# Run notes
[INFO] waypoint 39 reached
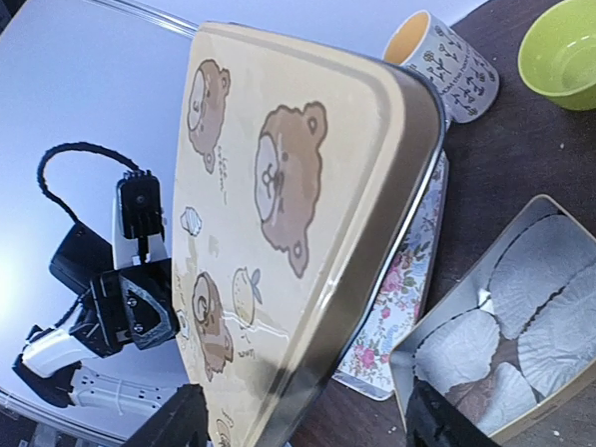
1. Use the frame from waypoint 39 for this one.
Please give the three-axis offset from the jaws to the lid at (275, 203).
8 mm left / 56 mm up / 19 mm forward.
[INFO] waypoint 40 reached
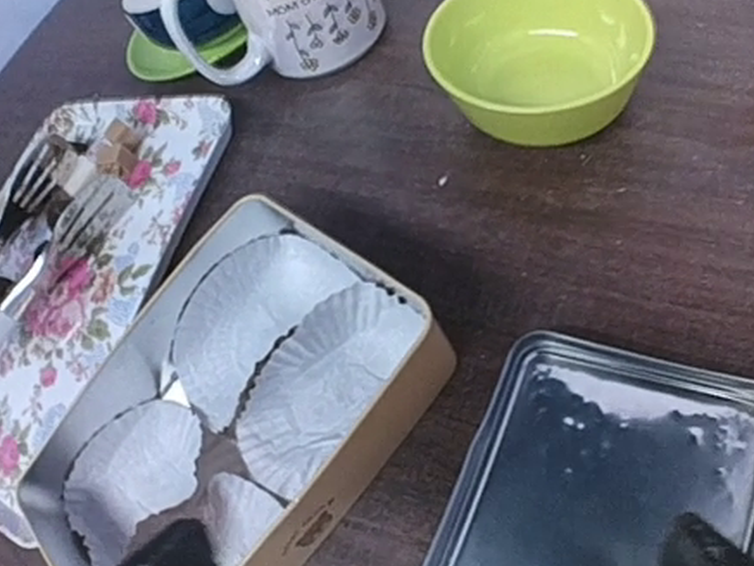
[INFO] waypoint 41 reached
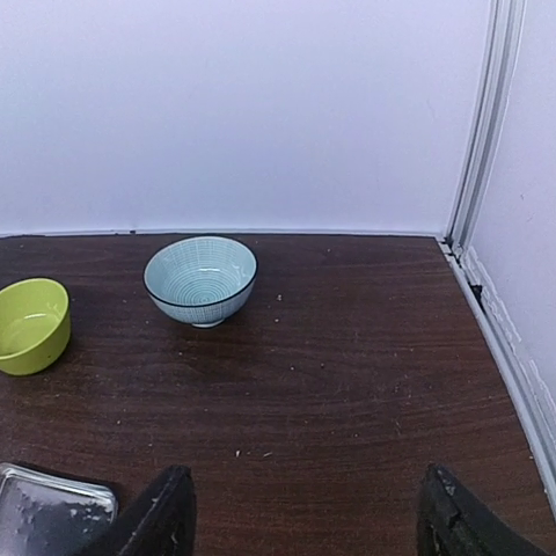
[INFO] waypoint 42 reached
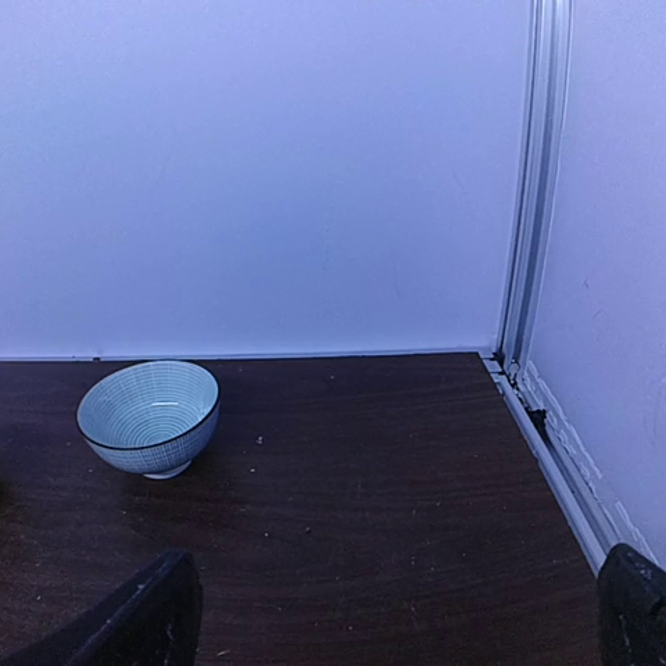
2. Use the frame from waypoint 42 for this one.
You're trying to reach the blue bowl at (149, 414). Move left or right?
Left.
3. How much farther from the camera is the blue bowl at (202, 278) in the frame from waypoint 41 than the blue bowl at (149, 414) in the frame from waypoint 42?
70 mm.
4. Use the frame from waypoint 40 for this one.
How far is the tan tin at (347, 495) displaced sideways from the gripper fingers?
33 mm left.
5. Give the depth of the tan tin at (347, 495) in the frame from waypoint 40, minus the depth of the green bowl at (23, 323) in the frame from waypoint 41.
-140 mm.
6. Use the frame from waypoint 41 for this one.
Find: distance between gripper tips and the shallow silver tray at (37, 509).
Approximately 269 mm.
